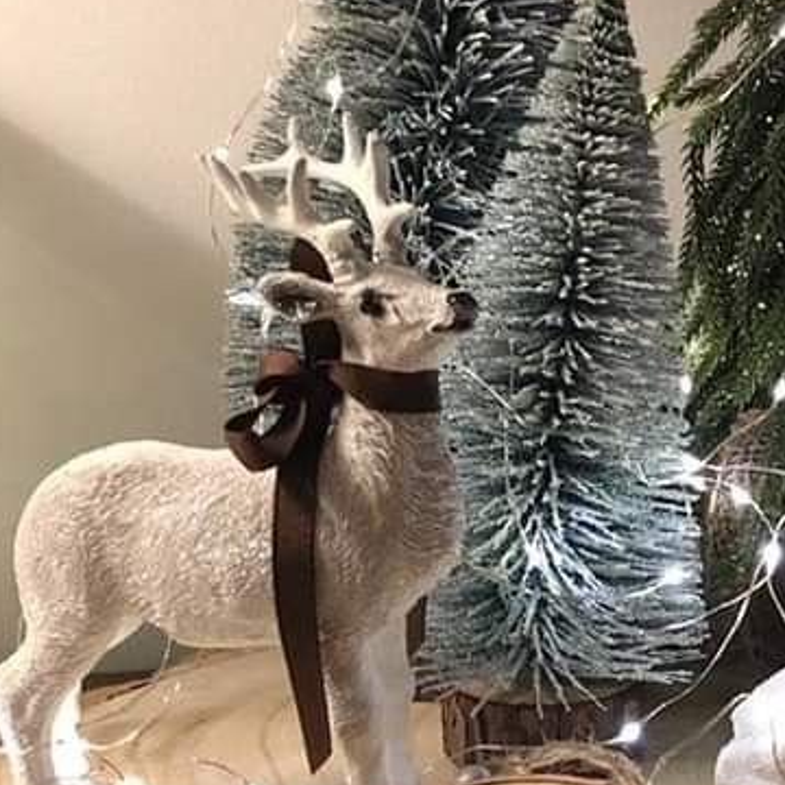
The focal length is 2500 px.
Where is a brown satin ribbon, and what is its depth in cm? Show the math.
Location: (299, 478)
Endpoints: (308, 762), (317, 251)
Size in pixels = √((317 − 308)² + (762 − 251)²) = 511 px
True size ≈ 12.5 cm
Distance = focal length × true size ÷ size in pixels = 2500 × 12.5 ÷ 511 = 61.2 cm
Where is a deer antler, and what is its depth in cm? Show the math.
Location: (299, 206)
Endpoints: (206, 166), (408, 216)
Size in pixels = √((408 − 206)² + (216 − 166)²) = 208 px
True size ≈ 5.1 cm
Distance = focal length × true size ÷ size in pixels = 2500 × 5.1 ÷ 208 = 61.3 cm
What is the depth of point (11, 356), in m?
0.845
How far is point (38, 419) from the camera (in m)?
0.852
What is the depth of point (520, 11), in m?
0.707
